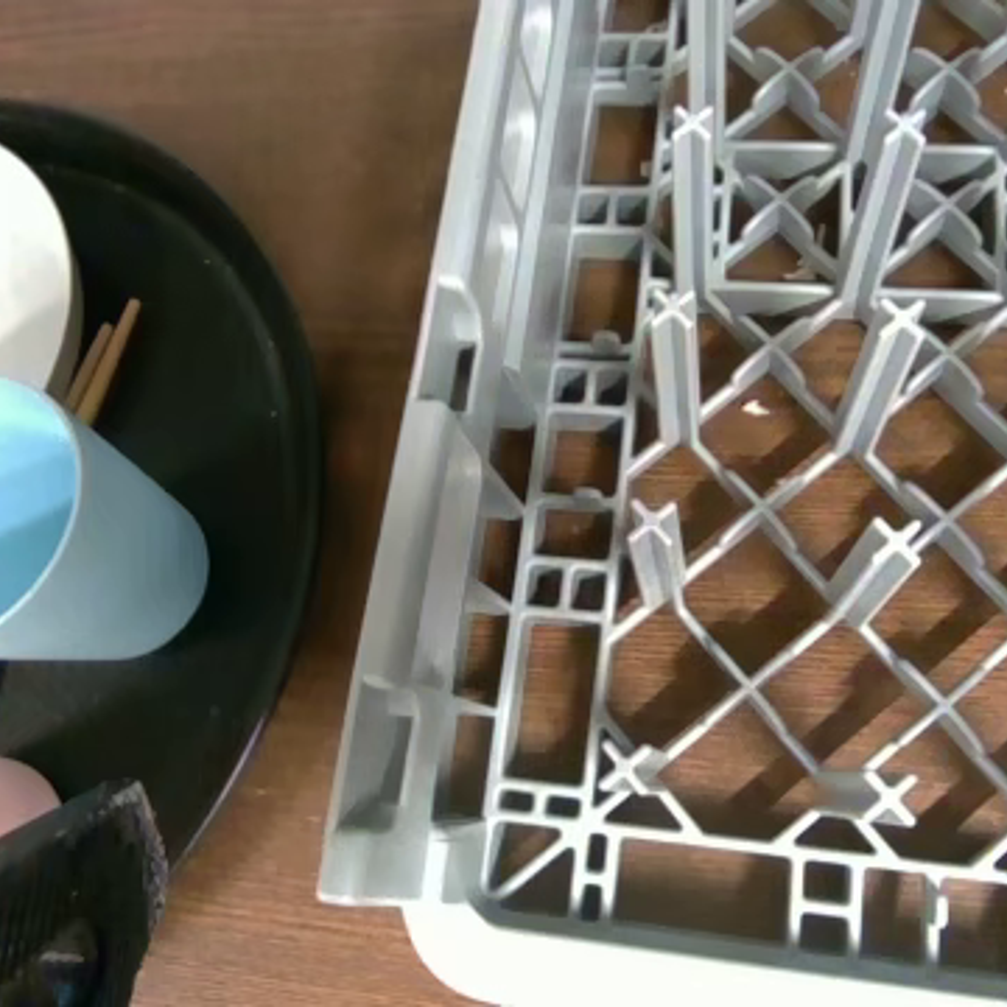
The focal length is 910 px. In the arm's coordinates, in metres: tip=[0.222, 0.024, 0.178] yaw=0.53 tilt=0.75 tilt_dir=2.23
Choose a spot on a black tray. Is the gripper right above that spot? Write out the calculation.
Black tray: pixel (152, 717)
Spot straight below the gripper: (659, 810)
Error right in the picture ≈ -0.168 m
Error up in the picture ≈ 0.028 m
Picture right, in the arm's axes = (cos(yaw), sin(yaw)) = (cos(0.53), sin(0.53)) = (0.863, 0.506)
Picture up, in the arm's axes = (-sin(yaw), cos(yaw)) = (-0.506, 0.863)
Move = error right · picture right + error up · picture up = -0.168 · (0.863, 0.506) + 0.028 · (-0.506, 0.863) = (-0.159, -0.061) m
Goal = tip + move = (0.222, 0.024) + (-0.159, -0.061) = (0.063, -0.037) m
Distance to move = √((-0.159)² + (-0.061)²) = 0.170 m
Lined up (within 0.02 m)? 0.170 ≥ 0.02, so no
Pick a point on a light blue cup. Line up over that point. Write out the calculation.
Light blue cup: pixel (9, 546)
Spot straight below the gripper: (659, 810)
Error right in the picture ≈ -0.201 m
Error up in the picture ≈ 0.077 m
Picture right, in the arm's axes = (cos(yaw), sin(yaw)) = (cos(0.53), sin(0.53)) = (0.863, 0.506)
Picture up, in the arm's axes = (-sin(yaw), cos(yaw)) = (-0.506, 0.863)
Move = error right · picture right + error up · picture up = -0.201 · (0.863, 0.506) + 0.077 · (-0.506, 0.863) = (-0.212, -0.035) m
Goal = tip + move = (0.222, 0.024) + (-0.212, -0.035) = (0.010, -0.011) m
Distance to move = √((-0.212)² + (-0.035)²) = 0.215 m
Lined up to begin with (within 0.02 m)? 0.215 ≥ 0.02, so no
